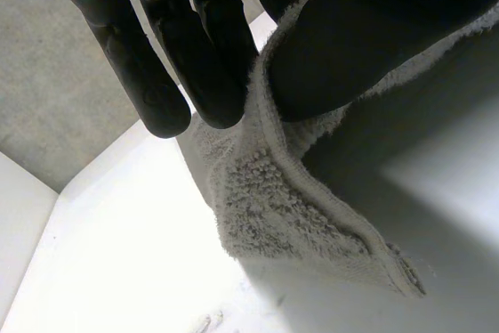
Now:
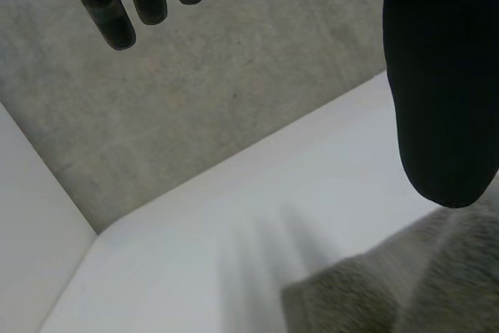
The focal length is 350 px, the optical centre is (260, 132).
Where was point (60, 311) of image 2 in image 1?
[38, 257]
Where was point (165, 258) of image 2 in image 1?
[119, 189]
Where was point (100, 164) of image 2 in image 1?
[40, 128]
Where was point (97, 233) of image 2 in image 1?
[58, 192]
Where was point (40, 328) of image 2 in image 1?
[24, 274]
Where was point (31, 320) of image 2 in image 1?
[13, 269]
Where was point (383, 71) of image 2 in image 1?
out of view
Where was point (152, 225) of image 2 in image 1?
[105, 170]
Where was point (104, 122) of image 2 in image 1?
[32, 87]
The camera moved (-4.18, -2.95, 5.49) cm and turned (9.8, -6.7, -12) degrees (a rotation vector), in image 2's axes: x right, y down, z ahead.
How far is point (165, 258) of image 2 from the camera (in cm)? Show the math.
In image 1: (119, 189)
Lens distortion: small
Without the rotation = (119, 189) rotated by (-9.8, 6.7, 12) degrees = (146, 222)
Parallax in y = 222 − 258 = -36 px
Pixels from centre = 222 − 132 = 90 px
Depth = (focal length × move down − pixels from centre × move ahead) / parallax = (350 × (-2.95) − 90 × 5.49) / (-36) = (-1032.5 − 494.1) / (-36) = -1526.6 / (-36) = 42.4 cm
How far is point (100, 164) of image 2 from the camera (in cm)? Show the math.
In image 1: (40, 128)
Lens distortion: small
Without the rotation = (40, 128) rotated by (-9.8, 6.7, 12) degrees = (92, 147)
Parallax in y = 147 − 164 = -17 px
Pixels from centre = 147 − 132 = 15 px
Depth = (focal length × move down − pixels from centre × move ahead) / parallax = (350 × (-2.95) − 15 × 5.49) / (-17) = (-1032.5 − 82.35) / (-17) = -1114.85 / (-17) = 65.6 cm
